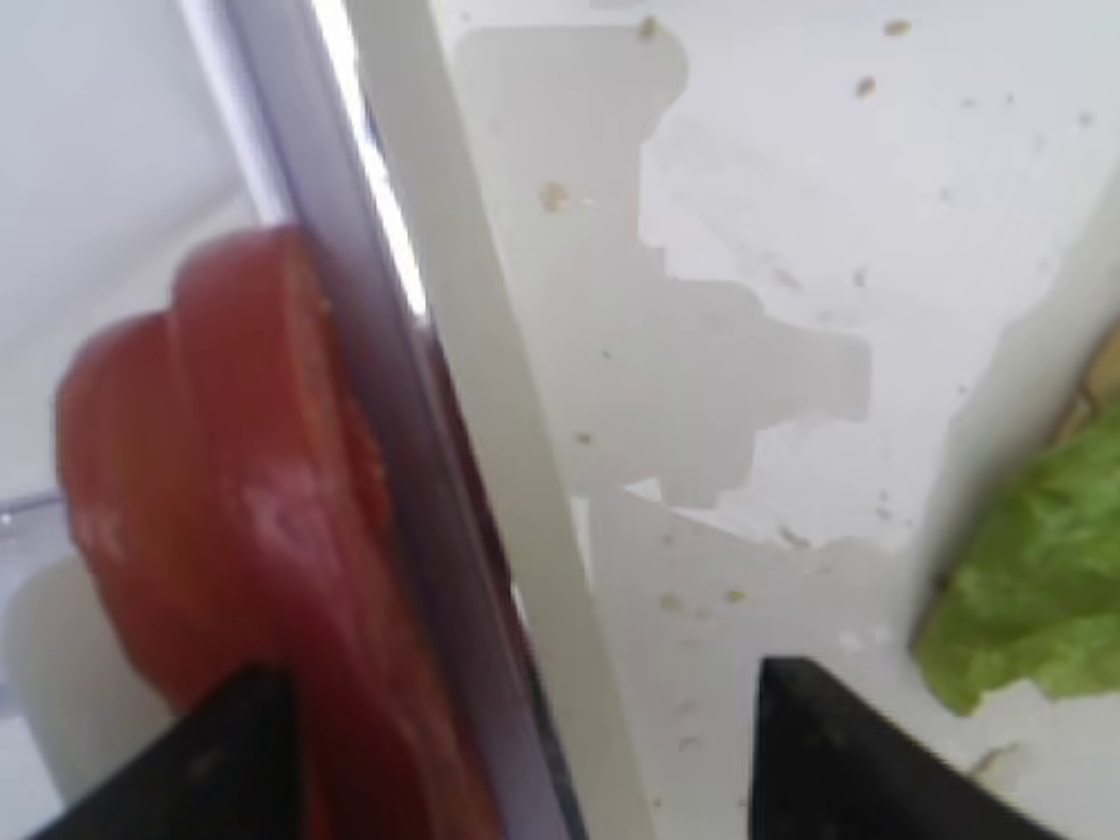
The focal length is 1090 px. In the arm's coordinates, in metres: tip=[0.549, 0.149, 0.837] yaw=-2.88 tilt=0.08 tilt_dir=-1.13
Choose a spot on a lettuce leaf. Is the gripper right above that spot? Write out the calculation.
Lettuce leaf: at (1092, 583)
Going straight down, the gripper lands at: (527, 565)
Offset right in the image ~ 0.076 m
Offset up in the image ~ 0.006 m
Image right, in the arm's axes = (cos(yaw), sin(yaw)) = (cos(-2.88), sin(-2.88)) = (-0.966, -0.259)
Image up, in the arm's axes = (-sin(yaw), cos(yaw)) = (0.259, -0.966)
Move = offset right * image right + offset up * image up = 0.076 * (-0.966, -0.259) + 0.006 * (0.259, -0.966) = (-0.072, -0.025) m
Goal = tip + move = (0.549, 0.149) + (-0.072, -0.025) = (0.477, 0.124) m
Distance to move = sqrt((-0.072)**2 + (-0.025)**2) = 0.076 m
Lined up (within 0.02 m)? 0.076 >= 0.02, so no
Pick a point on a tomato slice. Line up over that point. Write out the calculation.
Tomato slice: at (220, 469)
Going straight down, the gripper lands at: (527, 565)
Offset right in the image ~ -0.031 m
Offset up in the image ~ 0.033 m
Image right, in the arm's axes = (cos(yaw), sin(yaw)) = (cos(-2.88), sin(-2.88)) = (-0.966, -0.259)
Image up, in the arm's axes = (-sin(yaw), cos(yaw)) = (0.259, -0.966)
Move = offset right * image right + offset up * image up = -0.031 * (-0.966, -0.259) + 0.033 * (0.259, -0.966) = (0.038, -0.024) m
Goal = tip + move = (0.549, 0.149) + (0.038, -0.024) = (0.587, 0.125) m
Distance to move = sqrt(0.038**2 + (-0.024)**2) = 0.045 m
Lined up before the move (within 0.02 m)? 0.045 >= 0.02, so no
